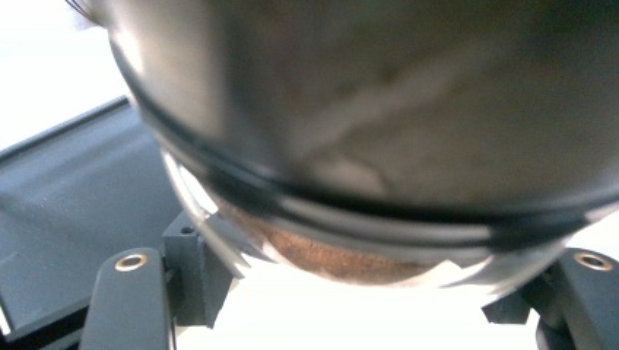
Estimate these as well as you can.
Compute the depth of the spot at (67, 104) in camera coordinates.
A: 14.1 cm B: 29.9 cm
B: 29.9 cm
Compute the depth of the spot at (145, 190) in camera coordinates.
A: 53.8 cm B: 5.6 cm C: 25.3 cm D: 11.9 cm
C: 25.3 cm
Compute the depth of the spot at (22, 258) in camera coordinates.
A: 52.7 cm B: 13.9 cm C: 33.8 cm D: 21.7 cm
D: 21.7 cm
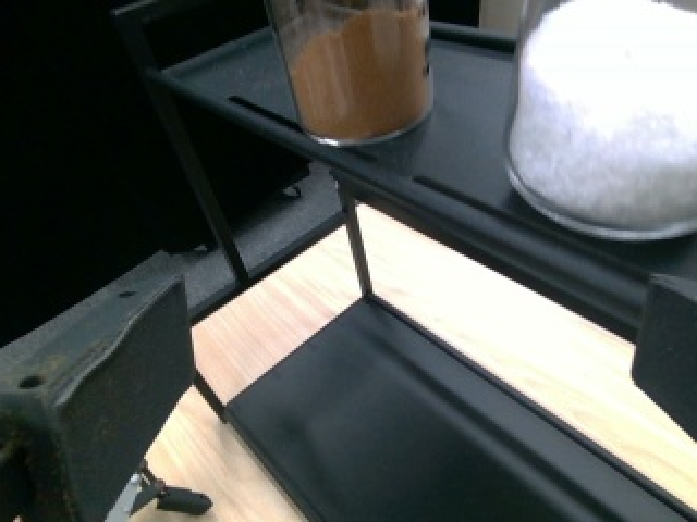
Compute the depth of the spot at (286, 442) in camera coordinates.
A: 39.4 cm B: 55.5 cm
A: 39.4 cm
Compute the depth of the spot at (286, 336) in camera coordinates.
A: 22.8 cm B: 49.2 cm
B: 49.2 cm
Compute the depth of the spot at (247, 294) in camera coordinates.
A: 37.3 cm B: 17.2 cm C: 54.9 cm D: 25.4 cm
C: 54.9 cm
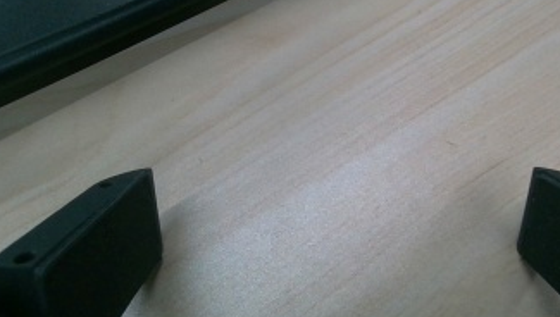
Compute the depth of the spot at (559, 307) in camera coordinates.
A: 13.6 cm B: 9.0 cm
B: 9.0 cm
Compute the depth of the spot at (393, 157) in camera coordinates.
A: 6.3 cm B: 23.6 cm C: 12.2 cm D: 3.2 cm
C: 12.2 cm
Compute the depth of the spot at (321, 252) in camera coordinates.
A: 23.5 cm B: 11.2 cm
B: 11.2 cm
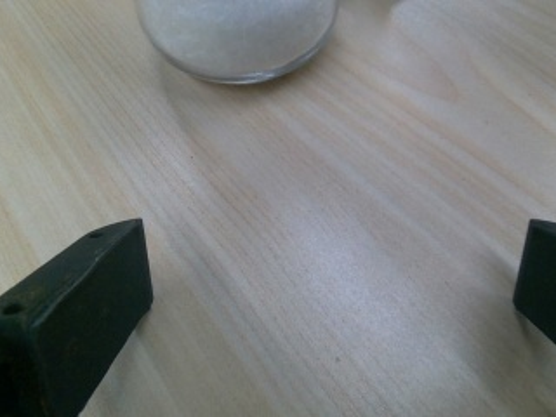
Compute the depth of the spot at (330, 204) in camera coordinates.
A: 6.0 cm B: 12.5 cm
B: 12.5 cm
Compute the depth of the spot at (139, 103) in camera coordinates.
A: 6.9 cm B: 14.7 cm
B: 14.7 cm
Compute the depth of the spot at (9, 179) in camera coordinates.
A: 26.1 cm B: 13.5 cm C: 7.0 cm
B: 13.5 cm
